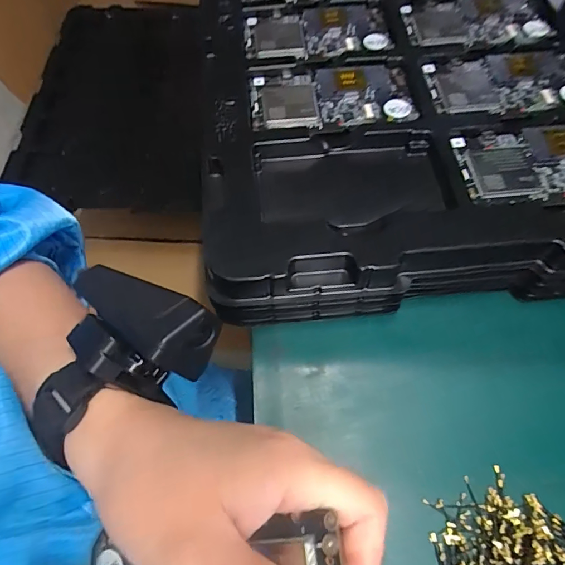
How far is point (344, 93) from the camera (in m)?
0.335
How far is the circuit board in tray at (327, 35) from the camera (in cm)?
38.0
